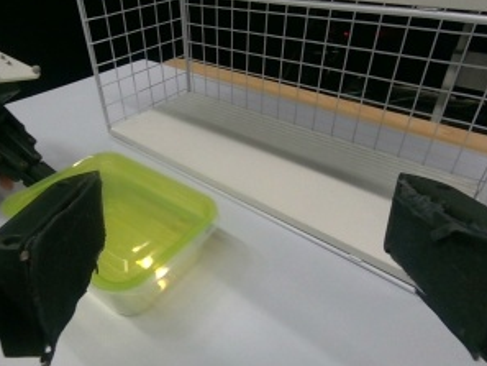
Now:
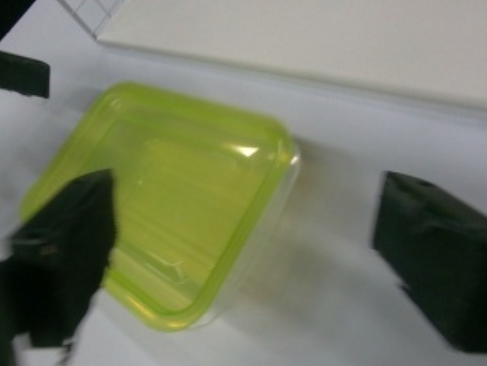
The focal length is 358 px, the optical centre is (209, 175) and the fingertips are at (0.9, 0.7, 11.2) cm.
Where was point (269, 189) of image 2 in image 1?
[194, 233]
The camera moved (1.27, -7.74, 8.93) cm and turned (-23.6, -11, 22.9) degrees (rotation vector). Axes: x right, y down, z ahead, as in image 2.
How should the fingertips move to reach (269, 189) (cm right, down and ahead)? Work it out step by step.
Match in image 1: (194, 233)
Lens distortion: small
Without the rotation = (194, 233) rotated by (23.6, 11, -22.9) degrees = (257, 74)
Shift in y = 74 - 189 = -115 px
Pixels from centre = 74 - 175 = -101 px
Depth = (focal length × move down - pixels from centre × move ahead) / shift = (358 × (-7.74) - (-101) × 8.93) / (-115) = (-2770.92 - (-901.93)) / (-115) = -1868.99 / (-115) = 16.3 cm
Right of the camera = (x - centre x) × depth / focal length = (269 - 209) × 16.3 / 358 = 2.7 cm
Down from the camera = (y - centre y) × depth / focal length = (189 - 175) × 16.3 / 358 = 0.6 cm
From the fingertips = (right, down, depth) - fingertips = (2.7, 0.6, 16.3) - (0.9, 0.7, 11.2) = (1.8, -0.1, 5.1) cm
Between the fingers? no
